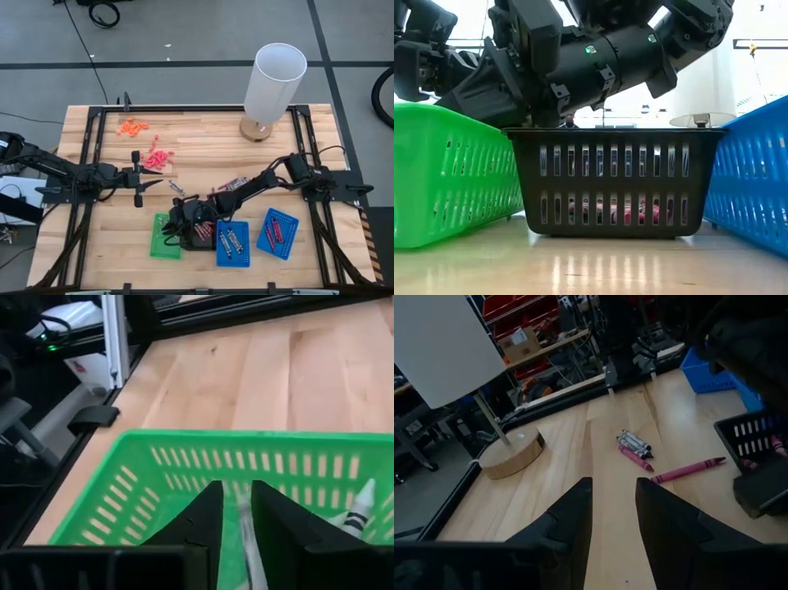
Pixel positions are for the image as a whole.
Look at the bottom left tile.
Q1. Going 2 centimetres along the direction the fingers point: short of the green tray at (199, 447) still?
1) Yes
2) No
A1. 1)

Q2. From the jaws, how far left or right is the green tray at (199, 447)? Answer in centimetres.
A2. Left: 2.0 centimetres

